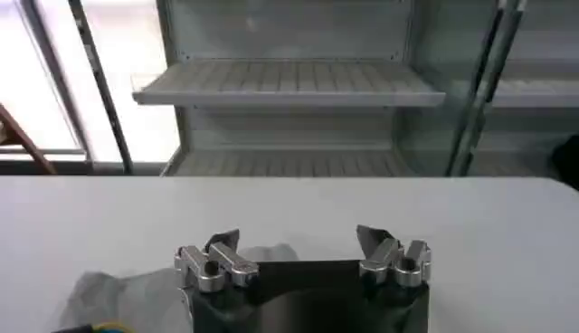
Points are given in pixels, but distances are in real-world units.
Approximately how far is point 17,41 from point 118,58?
1.641 ft

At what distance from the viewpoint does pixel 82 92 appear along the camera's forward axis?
151.4cm

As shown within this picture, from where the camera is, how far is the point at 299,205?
1.078ft

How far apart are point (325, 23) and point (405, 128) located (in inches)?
20.52

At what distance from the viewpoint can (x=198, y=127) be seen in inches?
51.23

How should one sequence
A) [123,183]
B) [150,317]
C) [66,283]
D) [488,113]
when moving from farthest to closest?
1. [488,113]
2. [123,183]
3. [66,283]
4. [150,317]

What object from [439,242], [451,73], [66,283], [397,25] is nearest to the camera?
[66,283]

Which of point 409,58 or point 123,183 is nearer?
point 123,183

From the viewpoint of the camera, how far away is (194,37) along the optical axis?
3.731 feet

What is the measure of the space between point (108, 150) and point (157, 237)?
1.687 m

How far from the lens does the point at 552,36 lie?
3.649 feet

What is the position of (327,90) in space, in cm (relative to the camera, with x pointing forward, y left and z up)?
(86.8, -10.1, 23.8)

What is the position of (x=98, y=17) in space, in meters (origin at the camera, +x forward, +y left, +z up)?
(1.318, 0.867, 0.686)

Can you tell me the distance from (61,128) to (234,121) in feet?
3.619

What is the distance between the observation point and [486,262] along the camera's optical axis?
0.857ft

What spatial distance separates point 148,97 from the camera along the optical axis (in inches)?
34.03

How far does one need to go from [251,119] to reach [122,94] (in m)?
0.737

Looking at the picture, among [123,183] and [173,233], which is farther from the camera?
[123,183]

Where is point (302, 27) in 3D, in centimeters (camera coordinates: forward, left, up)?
(111.0, -3.6, 53.7)

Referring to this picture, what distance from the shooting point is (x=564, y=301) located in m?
0.229

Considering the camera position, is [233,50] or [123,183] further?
[233,50]

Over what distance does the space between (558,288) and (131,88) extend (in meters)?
1.666

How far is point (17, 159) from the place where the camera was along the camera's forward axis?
71.48 inches
